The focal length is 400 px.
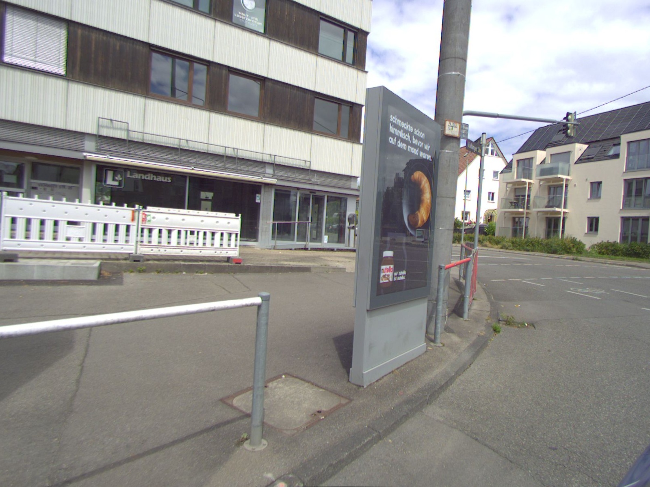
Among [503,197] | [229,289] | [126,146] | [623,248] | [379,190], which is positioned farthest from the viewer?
[503,197]

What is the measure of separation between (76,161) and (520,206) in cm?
3525

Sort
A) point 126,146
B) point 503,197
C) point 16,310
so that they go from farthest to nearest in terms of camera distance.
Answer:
point 503,197
point 126,146
point 16,310

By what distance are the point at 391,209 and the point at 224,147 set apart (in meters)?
11.7

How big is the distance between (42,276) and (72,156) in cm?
630

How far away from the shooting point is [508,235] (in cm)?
3972

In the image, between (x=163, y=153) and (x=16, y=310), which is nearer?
(x=16, y=310)

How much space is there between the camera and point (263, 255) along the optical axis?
11.5 meters

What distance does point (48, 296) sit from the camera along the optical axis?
6020 mm

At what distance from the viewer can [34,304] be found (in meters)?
5.54

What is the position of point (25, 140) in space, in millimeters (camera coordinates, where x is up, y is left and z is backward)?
(2753, 8280, -11557)

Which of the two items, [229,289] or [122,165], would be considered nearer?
[229,289]

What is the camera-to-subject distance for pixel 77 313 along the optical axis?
17.2 feet

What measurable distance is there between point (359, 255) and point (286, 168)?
12.5 metres

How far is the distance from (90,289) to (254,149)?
30.3ft

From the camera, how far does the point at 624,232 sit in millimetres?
29497

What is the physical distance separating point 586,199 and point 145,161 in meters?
33.4

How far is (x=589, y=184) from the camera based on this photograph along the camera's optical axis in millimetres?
32016

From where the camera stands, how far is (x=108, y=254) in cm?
918

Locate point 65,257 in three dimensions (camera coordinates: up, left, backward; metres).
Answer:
(-0.25, 5.10, -8.20)

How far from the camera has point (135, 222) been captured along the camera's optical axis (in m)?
8.57

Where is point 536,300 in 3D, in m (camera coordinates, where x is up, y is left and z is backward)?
(-1.17, -4.51, -8.44)

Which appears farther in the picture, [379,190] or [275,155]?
[275,155]
